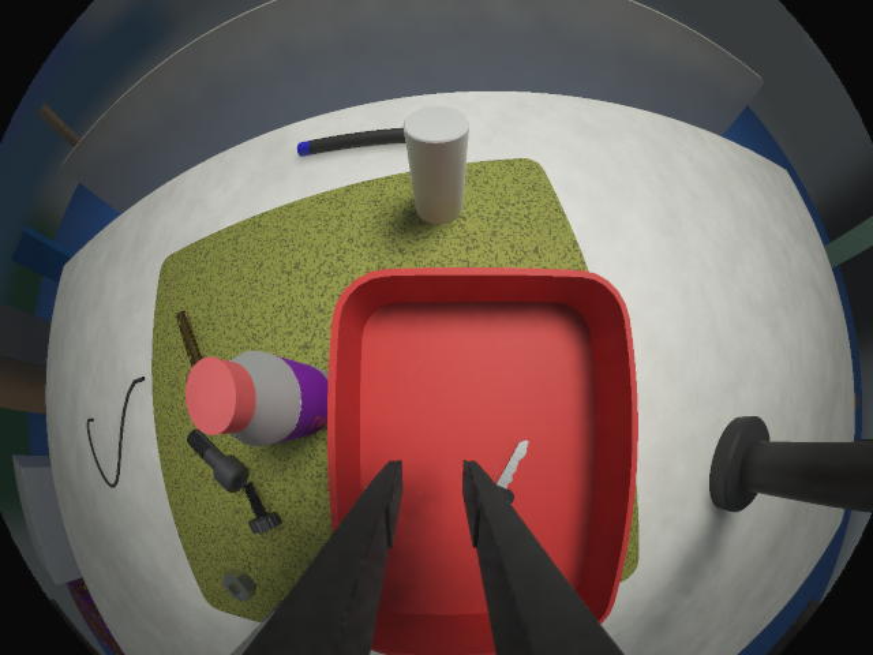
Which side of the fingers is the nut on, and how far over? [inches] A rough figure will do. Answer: Left: 6 inches
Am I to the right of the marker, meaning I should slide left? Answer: Yes
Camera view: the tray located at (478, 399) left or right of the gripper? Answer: Right
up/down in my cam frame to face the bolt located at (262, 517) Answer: Down
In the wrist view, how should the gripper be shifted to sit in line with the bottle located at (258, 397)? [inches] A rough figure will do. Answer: Left: 3 inches, up: 1 inch
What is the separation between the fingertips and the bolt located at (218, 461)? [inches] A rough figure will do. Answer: 6 inches
